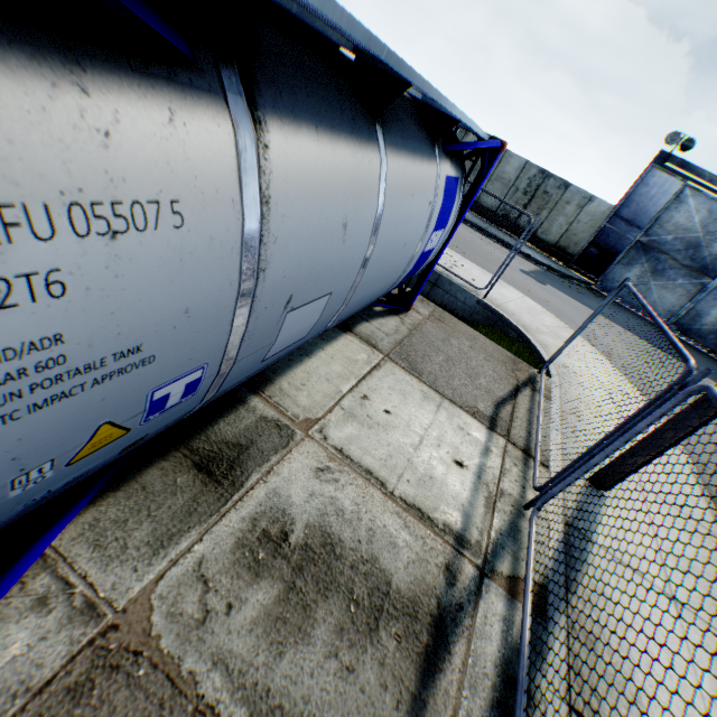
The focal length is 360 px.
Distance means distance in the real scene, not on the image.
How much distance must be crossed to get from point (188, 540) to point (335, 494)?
4.01ft

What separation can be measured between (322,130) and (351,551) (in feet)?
9.79

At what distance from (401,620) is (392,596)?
0.52ft

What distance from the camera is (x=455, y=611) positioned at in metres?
2.88

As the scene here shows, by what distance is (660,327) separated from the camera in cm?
385

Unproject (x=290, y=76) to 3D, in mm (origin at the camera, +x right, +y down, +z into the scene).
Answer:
(-340, -1413, 1798)

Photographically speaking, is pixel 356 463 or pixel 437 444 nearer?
pixel 356 463

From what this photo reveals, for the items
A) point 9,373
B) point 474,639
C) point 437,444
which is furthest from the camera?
point 437,444

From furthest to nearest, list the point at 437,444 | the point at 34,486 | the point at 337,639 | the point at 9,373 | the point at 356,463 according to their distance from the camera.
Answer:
the point at 437,444
the point at 356,463
the point at 337,639
the point at 34,486
the point at 9,373

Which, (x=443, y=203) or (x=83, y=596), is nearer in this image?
(x=83, y=596)

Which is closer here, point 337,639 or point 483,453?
point 337,639

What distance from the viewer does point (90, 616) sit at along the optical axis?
201 centimetres

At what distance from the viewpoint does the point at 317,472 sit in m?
3.33

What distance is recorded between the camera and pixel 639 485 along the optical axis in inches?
216

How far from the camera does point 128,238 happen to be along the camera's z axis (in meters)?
1.20

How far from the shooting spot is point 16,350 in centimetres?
104

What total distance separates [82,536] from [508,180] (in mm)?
22546

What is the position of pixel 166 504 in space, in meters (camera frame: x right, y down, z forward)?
(-1.40, 1.06, 2.61)

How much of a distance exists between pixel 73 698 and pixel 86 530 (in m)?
0.85

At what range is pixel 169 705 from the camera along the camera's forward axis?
74.3 inches

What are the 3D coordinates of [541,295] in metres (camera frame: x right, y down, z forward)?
(6.75, -2.33, 13.21)

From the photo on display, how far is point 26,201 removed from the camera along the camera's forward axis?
0.94m

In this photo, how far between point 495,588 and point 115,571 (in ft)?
9.73
